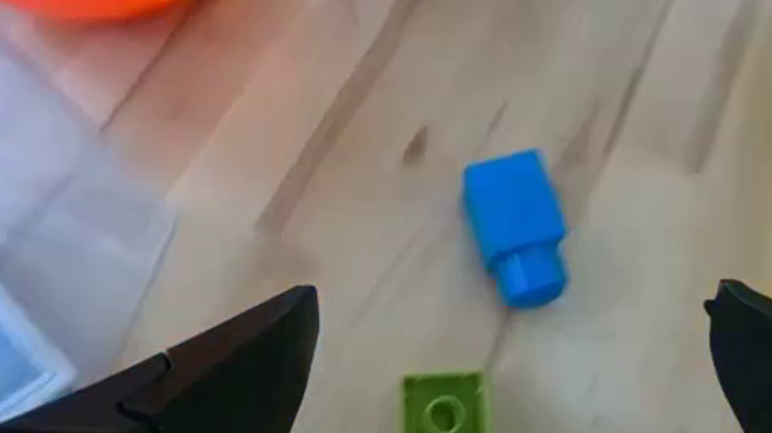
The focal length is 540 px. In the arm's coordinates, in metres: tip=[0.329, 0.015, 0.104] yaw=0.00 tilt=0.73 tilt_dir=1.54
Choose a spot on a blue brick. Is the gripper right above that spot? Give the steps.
Blue brick: at (514, 228)
Spot straight below the gripper: (478, 365)
Error right in the picture ~ 0.013 m
Error up in the picture ~ 0.048 m
Picture right, in the arm's axes = (cos(yaw), sin(yaw)) = (cos(0.00), sin(0.00)) = (1.000, 0.000)
Picture up, in the arm's axes = (-sin(yaw), cos(yaw)) = (0.000, 1.000)
Move = error right * picture right + error up * picture up = 0.013 * (1.000, 0.000) + 0.048 * (0.000, 1.000) = (0.013, 0.048) m
Goal = tip + move = (0.329, 0.015) + (0.013, 0.048) = (0.342, 0.063) m
Distance to move = sqrt(0.013**2 + 0.048**2) = 0.050 m
Lined up (within 0.02 m)? 0.050 >= 0.02, so no
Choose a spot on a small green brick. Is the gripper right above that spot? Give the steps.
Small green brick: at (445, 417)
Spot straight below the gripper: (478, 365)
Error right in the picture ~ -0.013 m
Error up in the picture ~ -0.020 m
Picture right, in the arm's axes = (cos(yaw), sin(yaw)) = (cos(0.00), sin(0.00)) = (1.000, 0.000)
Picture up, in the arm's axes = (-sin(yaw), cos(yaw)) = (0.000, 1.000)
Move = error right * picture right + error up * picture up = -0.013 * (1.000, 0.000) + (-0.020) * (0.000, 1.000) = (-0.013, -0.020) m
Goal = tip + move = (0.329, 0.015) + (-0.013, -0.020) = (0.316, -0.005) m
Distance to move = sqrt((-0.013)**2 + (-0.020)**2) = 0.024 m
Lined up (within 0.02 m)? 0.024 >= 0.02, so no
